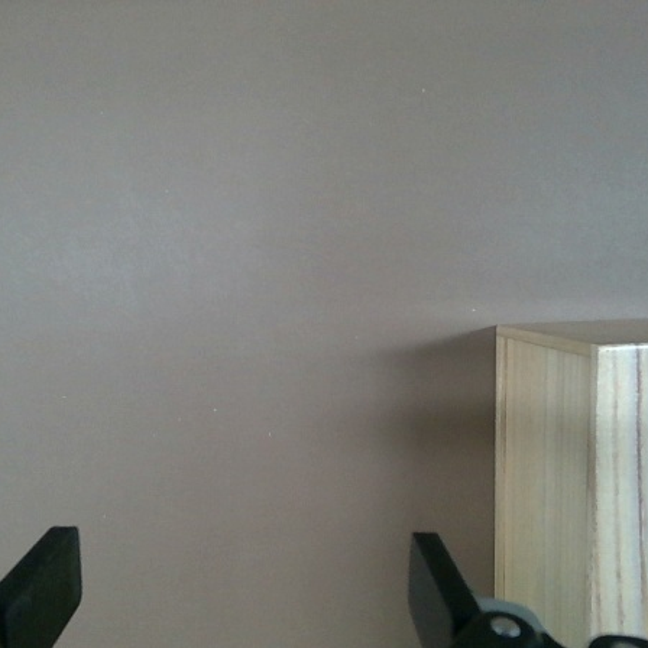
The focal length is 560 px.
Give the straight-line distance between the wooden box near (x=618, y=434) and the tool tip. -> 34.9cm
